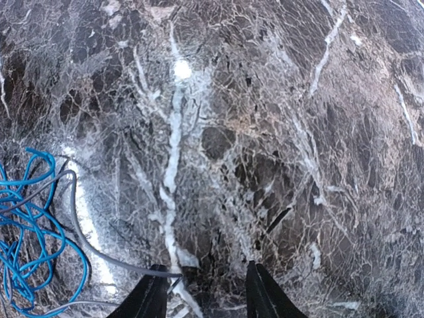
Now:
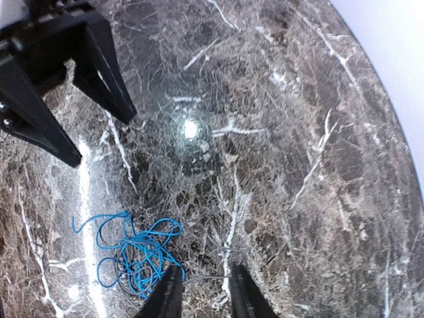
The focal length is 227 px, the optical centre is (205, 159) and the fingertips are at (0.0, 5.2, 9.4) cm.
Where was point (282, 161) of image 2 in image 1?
[273, 8]
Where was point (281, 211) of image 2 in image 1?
[290, 103]
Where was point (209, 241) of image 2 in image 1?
[125, 188]
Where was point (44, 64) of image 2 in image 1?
out of view
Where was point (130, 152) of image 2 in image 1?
[7, 57]
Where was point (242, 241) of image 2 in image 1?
[202, 181]
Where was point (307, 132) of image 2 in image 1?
out of view
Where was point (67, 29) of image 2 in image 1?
out of view
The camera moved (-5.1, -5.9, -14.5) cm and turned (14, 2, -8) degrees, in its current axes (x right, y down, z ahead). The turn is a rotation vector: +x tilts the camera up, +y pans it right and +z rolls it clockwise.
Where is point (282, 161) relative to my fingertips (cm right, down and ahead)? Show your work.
Match in image 1: (273, 8)
Lens distortion: too large to triangulate
Depth ~ 27.9 cm
Right of the camera ~ 9.8 cm
Down from the camera ~ 0.3 cm
From the fingertips = (right, down, depth) - fingertips = (9.8, 0.3, 27.9) - (0.0, 5.2, 9.4) = (9.8, -4.9, 18.5) cm
Between the fingers? no
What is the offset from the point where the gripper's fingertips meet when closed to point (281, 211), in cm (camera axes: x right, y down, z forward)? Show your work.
Match in image 1: (290, 103)
Lens distortion: too large to triangulate
Depth ~ 25.9 cm
Right of the camera ~ 9.2 cm
Down from the camera ~ 6.3 cm
From the fingertips = (right, down, depth) - fingertips = (9.2, 6.3, 25.9) - (0.0, 5.2, 9.4) = (9.2, 1.1, 16.5) cm
Between the fingers? no
